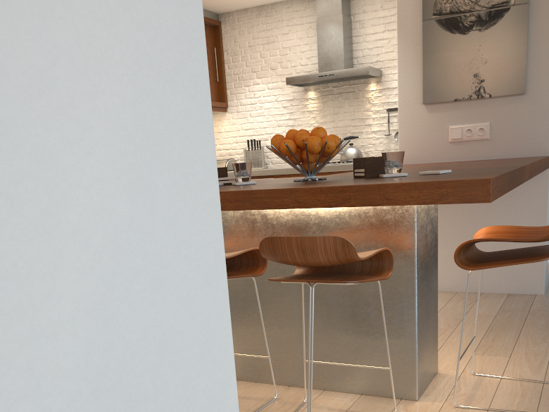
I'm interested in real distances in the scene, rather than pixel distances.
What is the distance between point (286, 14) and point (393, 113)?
177cm

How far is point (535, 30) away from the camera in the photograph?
13.5 feet

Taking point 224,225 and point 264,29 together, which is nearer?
point 224,225

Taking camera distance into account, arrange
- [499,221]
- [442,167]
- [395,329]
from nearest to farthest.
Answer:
1. [395,329]
2. [442,167]
3. [499,221]

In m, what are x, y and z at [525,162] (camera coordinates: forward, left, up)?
(3.16, -1.25, 0.21)

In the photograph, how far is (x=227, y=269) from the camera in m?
2.58

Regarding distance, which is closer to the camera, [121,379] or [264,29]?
[121,379]

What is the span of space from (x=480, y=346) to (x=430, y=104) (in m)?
1.90

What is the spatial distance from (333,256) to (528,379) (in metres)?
1.26

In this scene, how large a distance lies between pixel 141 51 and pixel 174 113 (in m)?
0.08

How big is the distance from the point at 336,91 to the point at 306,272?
215 inches

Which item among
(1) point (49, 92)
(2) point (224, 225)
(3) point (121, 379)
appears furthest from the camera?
(2) point (224, 225)

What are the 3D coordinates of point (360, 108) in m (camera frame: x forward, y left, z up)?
(7.50, -1.00, 1.11)

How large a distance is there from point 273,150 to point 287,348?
2.86 feet

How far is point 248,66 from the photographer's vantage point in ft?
26.7

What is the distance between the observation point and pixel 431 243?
2.64m

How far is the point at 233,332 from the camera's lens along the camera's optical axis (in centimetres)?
285

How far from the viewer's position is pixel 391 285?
2.48 meters

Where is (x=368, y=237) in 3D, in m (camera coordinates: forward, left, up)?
(2.51, -0.38, -0.13)

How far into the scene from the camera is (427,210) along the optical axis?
257 centimetres

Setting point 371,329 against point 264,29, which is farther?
point 264,29

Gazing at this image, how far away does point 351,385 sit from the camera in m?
2.60

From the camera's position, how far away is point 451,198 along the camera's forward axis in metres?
1.95
